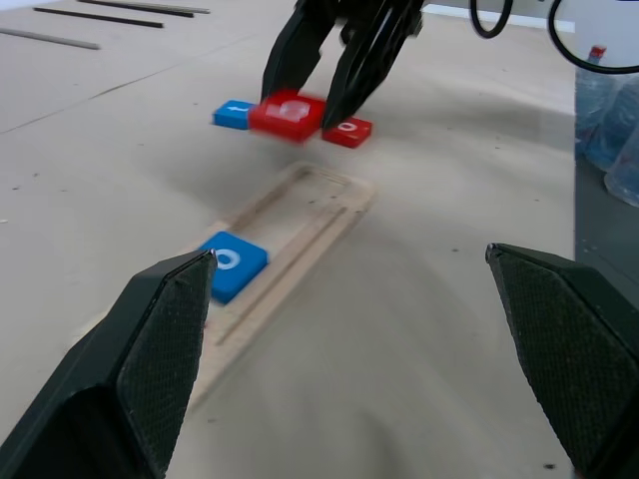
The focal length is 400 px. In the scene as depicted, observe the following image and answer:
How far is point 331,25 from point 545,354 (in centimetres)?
21.4

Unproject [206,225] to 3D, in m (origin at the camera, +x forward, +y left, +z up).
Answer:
(0.212, 0.062, 0.008)

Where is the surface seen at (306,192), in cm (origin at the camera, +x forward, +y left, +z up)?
(23.7, 0.9, 2.9)

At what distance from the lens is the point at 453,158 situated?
27.4 cm

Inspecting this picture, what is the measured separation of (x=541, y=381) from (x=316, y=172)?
0.635 feet

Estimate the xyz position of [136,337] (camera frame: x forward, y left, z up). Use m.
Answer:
(0.063, 0.030, -0.016)

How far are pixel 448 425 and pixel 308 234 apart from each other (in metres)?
0.111

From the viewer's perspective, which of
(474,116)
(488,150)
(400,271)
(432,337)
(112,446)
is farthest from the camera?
(474,116)

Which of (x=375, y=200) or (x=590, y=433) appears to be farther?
(x=375, y=200)

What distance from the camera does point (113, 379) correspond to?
0.056 m

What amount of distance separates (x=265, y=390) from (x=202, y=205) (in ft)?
0.397

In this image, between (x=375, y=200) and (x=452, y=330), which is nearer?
(x=452, y=330)

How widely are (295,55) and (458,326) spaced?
160 millimetres

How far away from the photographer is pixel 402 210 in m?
0.226

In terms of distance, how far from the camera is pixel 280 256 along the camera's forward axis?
0.192 meters

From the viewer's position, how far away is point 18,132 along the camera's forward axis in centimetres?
29.3

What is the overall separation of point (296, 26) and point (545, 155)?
19.8cm

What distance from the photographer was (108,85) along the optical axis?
0.353 m

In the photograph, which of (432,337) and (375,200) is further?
(375,200)

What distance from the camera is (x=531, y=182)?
254 millimetres

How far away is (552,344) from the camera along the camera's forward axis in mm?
76

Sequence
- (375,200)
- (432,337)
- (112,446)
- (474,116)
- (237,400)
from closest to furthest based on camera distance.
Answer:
1. (112,446)
2. (237,400)
3. (432,337)
4. (375,200)
5. (474,116)

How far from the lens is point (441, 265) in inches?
7.58
